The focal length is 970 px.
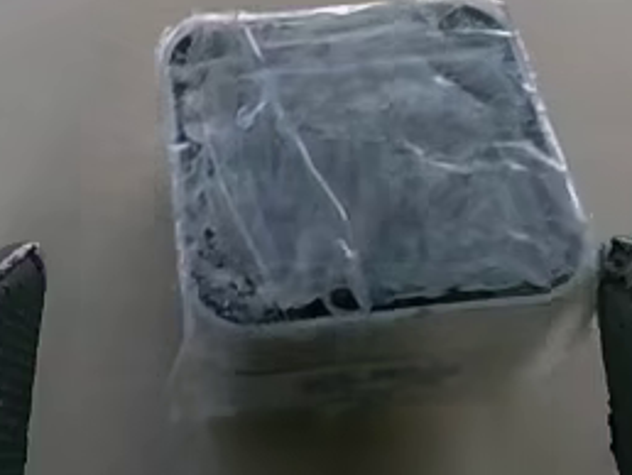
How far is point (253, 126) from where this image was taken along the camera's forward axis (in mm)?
104

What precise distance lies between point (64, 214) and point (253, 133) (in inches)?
1.09

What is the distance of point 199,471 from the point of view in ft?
0.335

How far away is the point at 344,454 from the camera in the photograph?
0.106m

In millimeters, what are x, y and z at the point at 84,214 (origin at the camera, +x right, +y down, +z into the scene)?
(-28, -3, 116)

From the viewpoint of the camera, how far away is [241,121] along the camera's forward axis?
0.105 m

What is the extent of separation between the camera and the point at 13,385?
3.47 inches

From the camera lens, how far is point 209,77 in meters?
0.108

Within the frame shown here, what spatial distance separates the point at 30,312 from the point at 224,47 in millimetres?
37

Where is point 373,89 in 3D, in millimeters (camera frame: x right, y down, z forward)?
(6, -17, 108)

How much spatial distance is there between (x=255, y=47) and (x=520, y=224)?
0.036m

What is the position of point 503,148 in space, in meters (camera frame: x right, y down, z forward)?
(0.019, -0.009, 0.103)

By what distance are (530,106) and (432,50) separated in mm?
13

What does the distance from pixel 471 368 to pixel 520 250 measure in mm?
15

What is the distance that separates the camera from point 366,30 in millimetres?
113

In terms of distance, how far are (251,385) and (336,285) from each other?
1.5 centimetres

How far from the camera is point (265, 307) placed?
0.300 feet

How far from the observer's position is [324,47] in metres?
0.112
